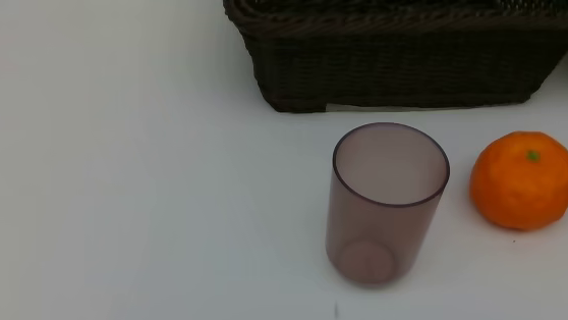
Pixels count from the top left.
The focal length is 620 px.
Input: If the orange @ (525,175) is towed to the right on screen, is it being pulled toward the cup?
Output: No
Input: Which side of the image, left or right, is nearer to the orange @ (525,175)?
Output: Right
